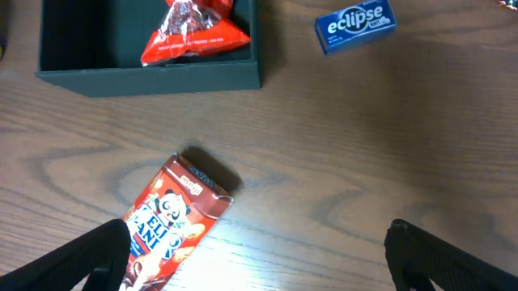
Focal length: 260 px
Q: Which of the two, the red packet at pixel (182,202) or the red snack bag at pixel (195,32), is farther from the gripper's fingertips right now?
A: the red snack bag
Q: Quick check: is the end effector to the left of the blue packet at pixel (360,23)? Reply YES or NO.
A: YES
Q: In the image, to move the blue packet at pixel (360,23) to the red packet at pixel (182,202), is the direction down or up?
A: down
